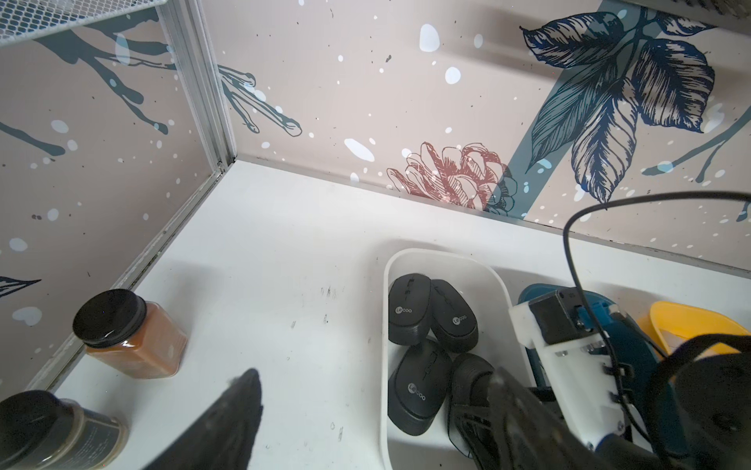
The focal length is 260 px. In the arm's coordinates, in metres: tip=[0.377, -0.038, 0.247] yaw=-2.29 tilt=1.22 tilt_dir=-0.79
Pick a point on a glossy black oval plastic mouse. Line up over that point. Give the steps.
Glossy black oval plastic mouse: at (455, 322)
Going straight down, the gripper lands at: (333, 450)
Error right in the picture: about 0.140 m
Error up in the picture: about 0.120 m
Picture right, in the arm's axes = (cos(yaw), sin(yaw)) = (cos(-2.29), sin(-2.29)) = (-0.659, -0.752)
Picture up, in the arm's axes = (-sin(yaw), cos(yaw)) = (0.752, -0.659)
Move = error right * picture right + error up * picture up = 0.140 * (-0.659, -0.752) + 0.120 * (0.752, -0.659) = (-0.002, -0.184) m
Target = tip + move = (0.377, -0.038) + (-0.002, -0.184) = (0.375, -0.222) m
Distance to move = sqrt((-0.002)^2 + (-0.184)^2) = 0.184 m
Lined up before the move (within 0.02 m)? 0.184 >= 0.02, so no
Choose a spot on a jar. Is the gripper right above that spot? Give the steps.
Jar: at (129, 333)
Going straight down, the gripper lands at: (333, 450)
Error right in the picture: about -0.179 m
Error up in the picture: about 0.061 m
Picture right, in the arm's axes = (cos(yaw), sin(yaw)) = (cos(-2.29), sin(-2.29)) = (-0.659, -0.752)
Picture up, in the arm's axes = (-sin(yaw), cos(yaw)) = (0.752, -0.659)
Move = error right * picture right + error up * picture up = -0.179 * (-0.659, -0.752) + 0.061 * (0.752, -0.659) = (0.164, 0.094) m
Target = tip + move = (0.377, -0.038) + (0.164, 0.094) = (0.541, 0.056) m
Distance to move = sqrt(0.164^2 + 0.094^2) = 0.189 m
Lined up (within 0.02 m)? 0.189 >= 0.02, so no
